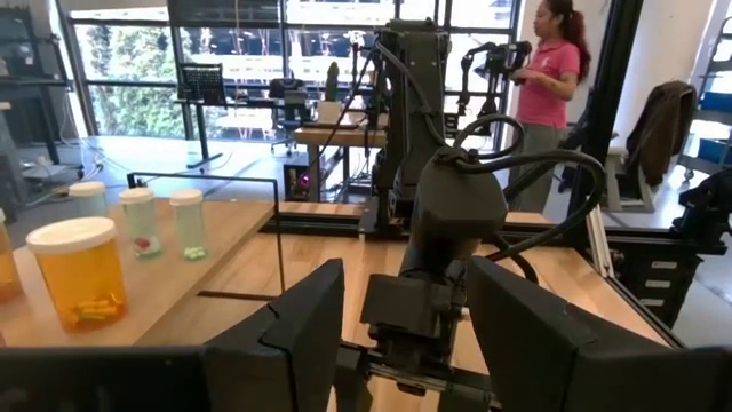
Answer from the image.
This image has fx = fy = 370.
**Camera view: the white cap at (x=74, y=235) left or right of the gripper?**
left

**From the tips of the fingers, how far is it to the bottle at (x=135, y=198) in centimeters? No need to be exact.**
30

**Along the line the hand is pointing, how far ahead of the fingertips does the white cap at (x=74, y=235) lie in centimeters? No need to be exact.**
11

